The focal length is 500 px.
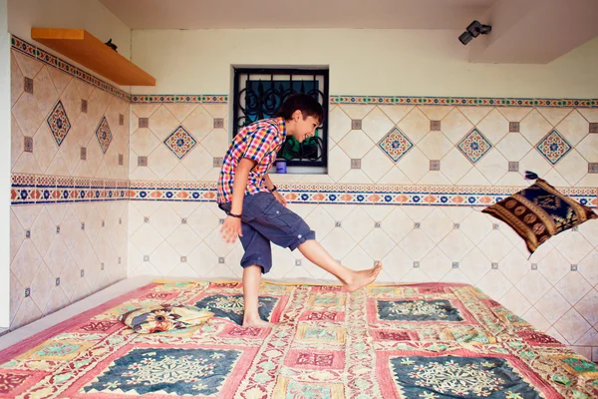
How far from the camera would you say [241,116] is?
3854 millimetres

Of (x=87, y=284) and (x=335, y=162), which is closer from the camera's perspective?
(x=87, y=284)

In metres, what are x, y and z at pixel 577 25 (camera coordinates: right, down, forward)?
(1.54, -0.96, 2.74)

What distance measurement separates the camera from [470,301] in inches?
106

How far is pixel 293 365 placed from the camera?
5.66 feet

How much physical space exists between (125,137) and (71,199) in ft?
2.96

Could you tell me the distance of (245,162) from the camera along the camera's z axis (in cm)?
213

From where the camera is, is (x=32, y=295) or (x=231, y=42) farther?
(x=231, y=42)

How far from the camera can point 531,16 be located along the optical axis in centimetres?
266

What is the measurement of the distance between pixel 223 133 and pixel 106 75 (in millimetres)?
885

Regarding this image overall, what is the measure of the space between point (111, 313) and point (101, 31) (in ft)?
6.25

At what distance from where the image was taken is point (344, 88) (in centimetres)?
365

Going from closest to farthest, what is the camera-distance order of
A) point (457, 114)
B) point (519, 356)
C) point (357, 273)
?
point (519, 356), point (357, 273), point (457, 114)

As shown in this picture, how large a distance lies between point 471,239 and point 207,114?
2.15 metres

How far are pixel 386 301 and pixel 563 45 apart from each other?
1966mm

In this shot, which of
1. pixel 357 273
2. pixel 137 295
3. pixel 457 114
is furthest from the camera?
pixel 457 114

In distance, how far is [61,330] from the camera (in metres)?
2.09

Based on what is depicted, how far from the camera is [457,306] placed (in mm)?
2584

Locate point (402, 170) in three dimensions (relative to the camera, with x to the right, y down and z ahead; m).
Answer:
(0.76, -0.22, 3.64)

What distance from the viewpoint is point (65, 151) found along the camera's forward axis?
9.20ft

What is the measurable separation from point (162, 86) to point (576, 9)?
2.70m

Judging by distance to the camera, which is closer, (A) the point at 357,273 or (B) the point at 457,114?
(A) the point at 357,273

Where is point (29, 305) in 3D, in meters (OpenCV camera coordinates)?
(-1.35, 0.53, 2.49)
